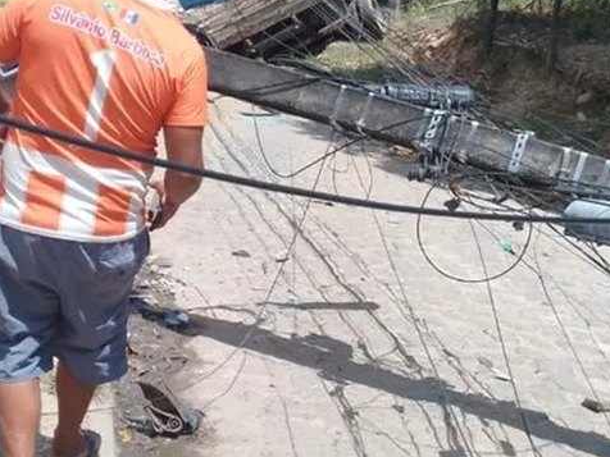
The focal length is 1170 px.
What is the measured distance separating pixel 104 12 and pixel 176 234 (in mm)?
4278

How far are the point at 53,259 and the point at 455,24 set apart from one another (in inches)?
516

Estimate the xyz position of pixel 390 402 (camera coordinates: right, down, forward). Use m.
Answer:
(0.37, 0.78, 5.36)

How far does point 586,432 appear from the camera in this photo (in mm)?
5322

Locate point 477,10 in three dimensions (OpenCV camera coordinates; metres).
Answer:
(2.32, -2.95, 16.00)

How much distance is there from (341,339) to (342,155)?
15.0 feet

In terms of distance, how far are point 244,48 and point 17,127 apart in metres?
12.8

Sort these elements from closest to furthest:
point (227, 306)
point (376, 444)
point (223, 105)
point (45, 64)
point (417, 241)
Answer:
point (45, 64), point (376, 444), point (227, 306), point (417, 241), point (223, 105)

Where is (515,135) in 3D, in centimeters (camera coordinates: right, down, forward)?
(89, -40, 508)

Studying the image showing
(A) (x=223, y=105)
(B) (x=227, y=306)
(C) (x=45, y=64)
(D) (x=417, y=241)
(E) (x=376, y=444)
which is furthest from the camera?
(A) (x=223, y=105)

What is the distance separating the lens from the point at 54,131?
3109 millimetres

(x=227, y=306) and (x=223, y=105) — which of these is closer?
(x=227, y=306)

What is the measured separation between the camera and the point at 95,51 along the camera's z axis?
10.9ft

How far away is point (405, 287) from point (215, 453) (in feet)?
8.42

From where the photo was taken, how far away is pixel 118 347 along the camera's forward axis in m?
3.71

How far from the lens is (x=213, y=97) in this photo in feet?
40.9

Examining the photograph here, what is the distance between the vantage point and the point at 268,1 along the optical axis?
15647mm

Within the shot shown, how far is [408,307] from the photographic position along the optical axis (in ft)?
21.7

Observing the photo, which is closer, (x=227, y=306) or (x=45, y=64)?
(x=45, y=64)

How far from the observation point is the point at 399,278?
7.19 meters

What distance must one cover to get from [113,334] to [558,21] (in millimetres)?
10895

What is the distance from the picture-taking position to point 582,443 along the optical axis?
5.20m

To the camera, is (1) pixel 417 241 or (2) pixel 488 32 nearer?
(1) pixel 417 241
